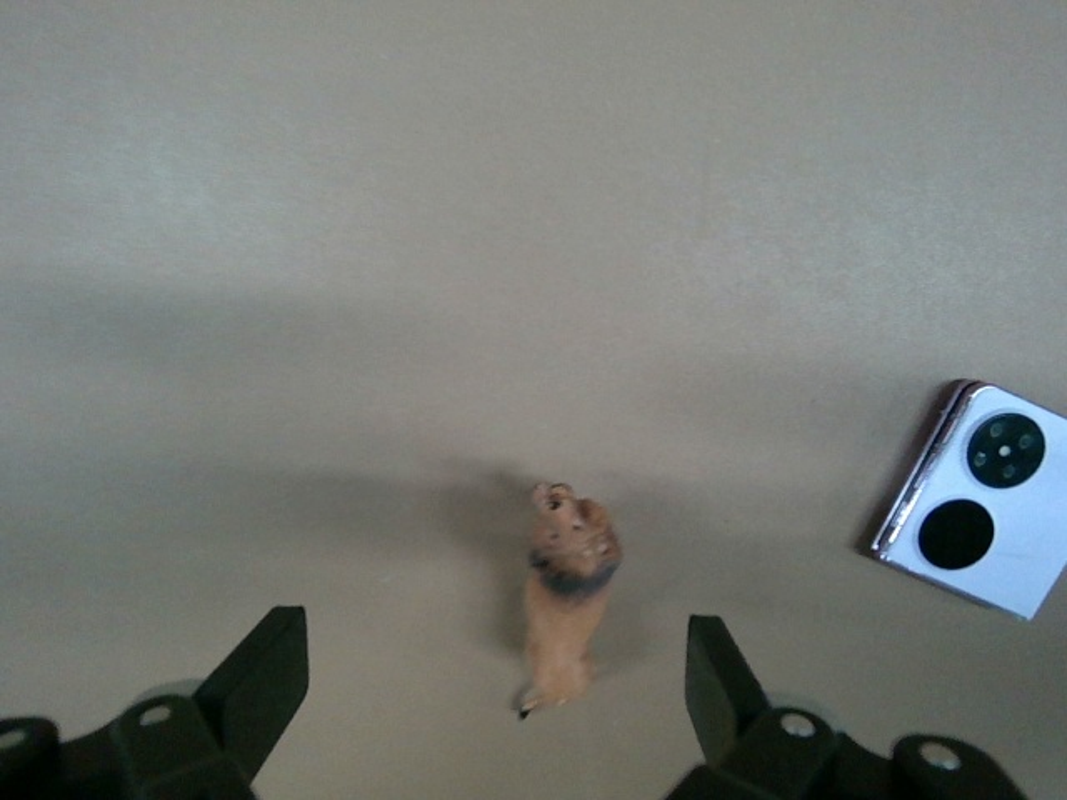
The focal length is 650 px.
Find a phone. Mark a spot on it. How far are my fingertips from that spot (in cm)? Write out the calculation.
Where the fingertips would meet: pixel (498, 651), depth ≈ 16.4 cm
Phone: pixel (976, 520), depth ≈ 26.4 cm
Ahead = object depth − fingertip depth = 26.4 − 16.4 = 10.0 cm
Right of the fingertips ≈ 19.1 cm
Down from the fingertips ≈ -1.5 cm
Straight-line distance = √(ahead² + right² + down²) = √(10.0² + 19.1² + (-1.5)²) = 21.6 cm
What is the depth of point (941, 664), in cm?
29.3
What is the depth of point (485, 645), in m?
0.295
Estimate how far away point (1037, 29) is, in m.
0.246
